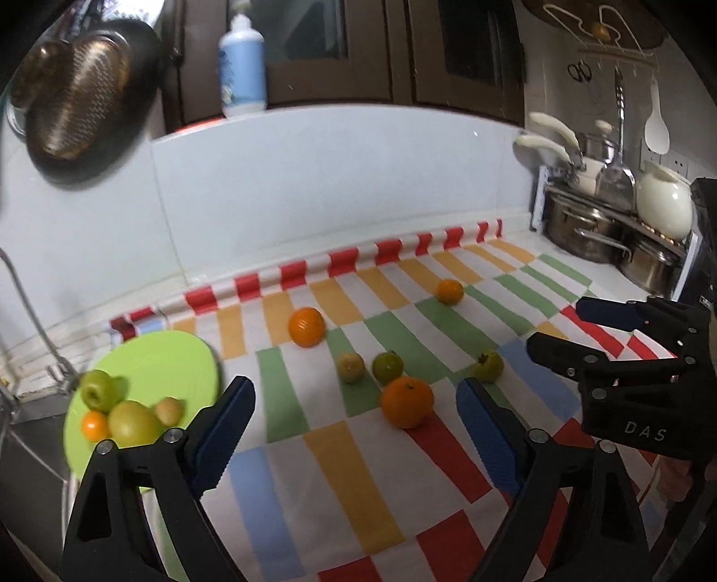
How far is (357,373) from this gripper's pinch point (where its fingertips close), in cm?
11.1

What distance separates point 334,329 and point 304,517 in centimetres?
20.3

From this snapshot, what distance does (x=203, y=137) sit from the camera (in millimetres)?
252

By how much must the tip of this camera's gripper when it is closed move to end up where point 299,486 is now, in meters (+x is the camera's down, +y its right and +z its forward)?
(0.097, -0.040, 0.034)

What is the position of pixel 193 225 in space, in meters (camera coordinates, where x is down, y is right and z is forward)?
(-0.104, -0.211, 0.305)

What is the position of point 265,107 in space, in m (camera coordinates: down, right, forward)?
(-0.266, -0.120, 0.286)

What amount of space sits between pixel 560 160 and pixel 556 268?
379mm

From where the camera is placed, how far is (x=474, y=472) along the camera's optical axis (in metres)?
0.162

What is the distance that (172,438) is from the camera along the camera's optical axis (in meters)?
0.065

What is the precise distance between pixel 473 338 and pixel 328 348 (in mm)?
158

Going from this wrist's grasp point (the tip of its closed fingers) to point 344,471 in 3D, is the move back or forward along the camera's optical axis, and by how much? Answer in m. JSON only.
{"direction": "forward", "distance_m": 0.044}

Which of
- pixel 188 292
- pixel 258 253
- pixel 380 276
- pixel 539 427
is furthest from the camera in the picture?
pixel 380 276

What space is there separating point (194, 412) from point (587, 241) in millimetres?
708

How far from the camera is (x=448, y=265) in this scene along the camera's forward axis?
42.4 cm

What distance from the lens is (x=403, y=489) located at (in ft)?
0.522

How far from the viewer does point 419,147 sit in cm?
37.4

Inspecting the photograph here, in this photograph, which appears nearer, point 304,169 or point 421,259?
point 304,169

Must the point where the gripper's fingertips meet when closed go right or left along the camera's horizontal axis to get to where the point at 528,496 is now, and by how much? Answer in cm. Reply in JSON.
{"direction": "right", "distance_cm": 4.1}

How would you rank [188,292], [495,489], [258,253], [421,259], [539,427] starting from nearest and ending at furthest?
[495,489] < [539,427] < [188,292] < [258,253] < [421,259]

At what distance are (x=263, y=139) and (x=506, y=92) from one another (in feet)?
1.876

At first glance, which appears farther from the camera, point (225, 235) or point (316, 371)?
point (225, 235)

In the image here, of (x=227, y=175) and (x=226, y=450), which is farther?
(x=227, y=175)

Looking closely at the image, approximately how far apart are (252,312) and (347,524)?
0.912 feet

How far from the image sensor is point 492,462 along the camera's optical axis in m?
0.070

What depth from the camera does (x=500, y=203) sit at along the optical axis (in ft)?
1.651

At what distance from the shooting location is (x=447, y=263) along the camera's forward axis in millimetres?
430

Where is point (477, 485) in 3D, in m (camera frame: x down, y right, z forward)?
(0.130, 0.088, 0.153)
